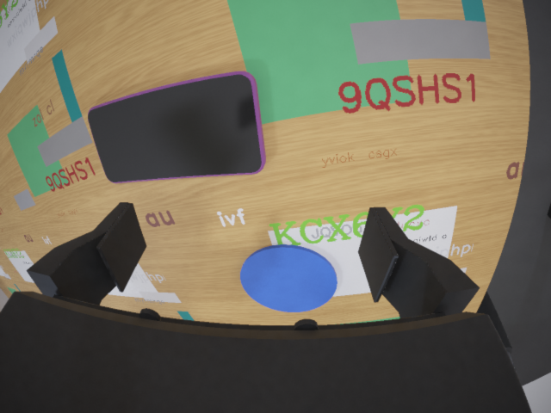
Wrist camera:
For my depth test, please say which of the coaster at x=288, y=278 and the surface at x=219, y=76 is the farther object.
The coaster at x=288, y=278.

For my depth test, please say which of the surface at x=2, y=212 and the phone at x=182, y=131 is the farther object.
The surface at x=2, y=212.

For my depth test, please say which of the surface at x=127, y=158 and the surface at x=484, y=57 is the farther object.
The surface at x=127, y=158.

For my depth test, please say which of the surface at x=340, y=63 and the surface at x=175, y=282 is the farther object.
The surface at x=175, y=282.

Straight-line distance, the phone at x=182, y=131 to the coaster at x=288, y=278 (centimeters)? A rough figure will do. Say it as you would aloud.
Sixteen centimetres.

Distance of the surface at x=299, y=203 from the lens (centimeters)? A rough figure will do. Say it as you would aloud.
Twenty centimetres.

